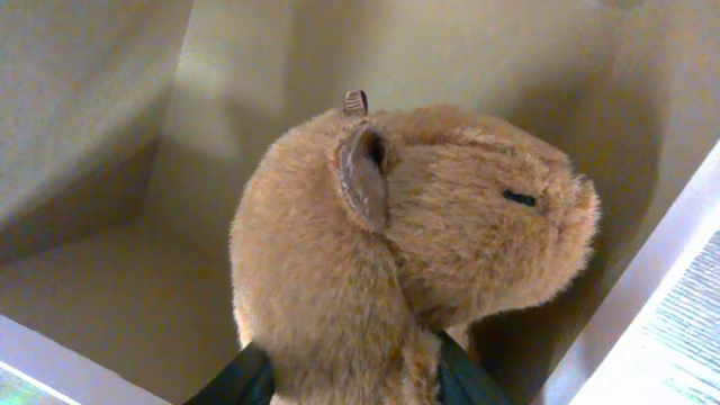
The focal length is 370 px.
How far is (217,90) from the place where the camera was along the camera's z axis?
0.615 ft

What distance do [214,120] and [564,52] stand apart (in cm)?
16.8

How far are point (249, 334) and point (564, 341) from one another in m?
0.071

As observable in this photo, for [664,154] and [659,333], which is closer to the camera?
[664,154]

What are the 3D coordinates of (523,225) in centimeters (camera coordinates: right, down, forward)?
(3.6, 0.5, 7.9)

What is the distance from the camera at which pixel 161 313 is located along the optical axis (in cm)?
15.5

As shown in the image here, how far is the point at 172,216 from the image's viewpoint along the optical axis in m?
0.207

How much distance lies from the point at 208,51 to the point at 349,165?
147 millimetres

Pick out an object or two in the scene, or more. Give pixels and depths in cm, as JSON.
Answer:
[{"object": "brown plush animal", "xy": [416, 259], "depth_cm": 7.8}]

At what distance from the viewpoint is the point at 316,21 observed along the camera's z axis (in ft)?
0.557

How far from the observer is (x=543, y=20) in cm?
15.0

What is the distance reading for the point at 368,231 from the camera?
78 mm

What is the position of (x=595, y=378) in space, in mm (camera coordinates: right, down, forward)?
(50, 37, 76)

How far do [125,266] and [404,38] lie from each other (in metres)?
0.168

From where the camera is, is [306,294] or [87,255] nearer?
[306,294]

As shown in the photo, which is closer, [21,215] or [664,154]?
[664,154]

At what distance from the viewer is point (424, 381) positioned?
0.071 meters

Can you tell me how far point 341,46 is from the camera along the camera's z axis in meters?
0.170
